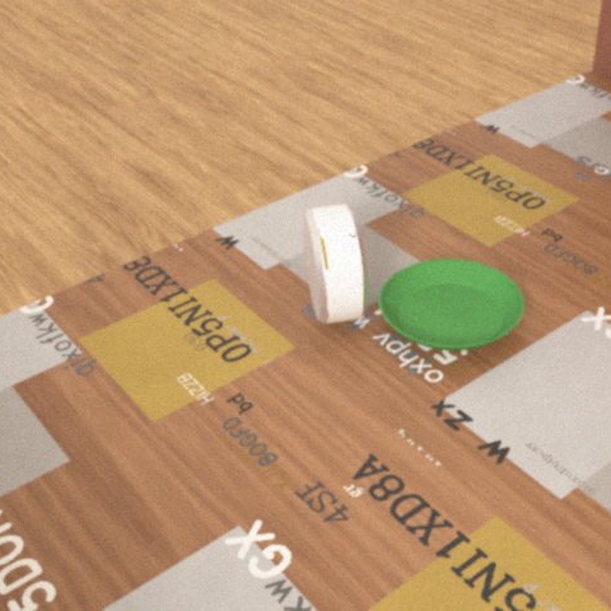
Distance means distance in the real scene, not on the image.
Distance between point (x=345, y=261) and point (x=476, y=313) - 0.118 m
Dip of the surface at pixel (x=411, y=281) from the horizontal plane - 43 deg
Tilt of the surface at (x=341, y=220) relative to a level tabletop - 9 deg
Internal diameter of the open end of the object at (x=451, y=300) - 0.104 m
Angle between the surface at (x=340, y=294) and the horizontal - 86 deg
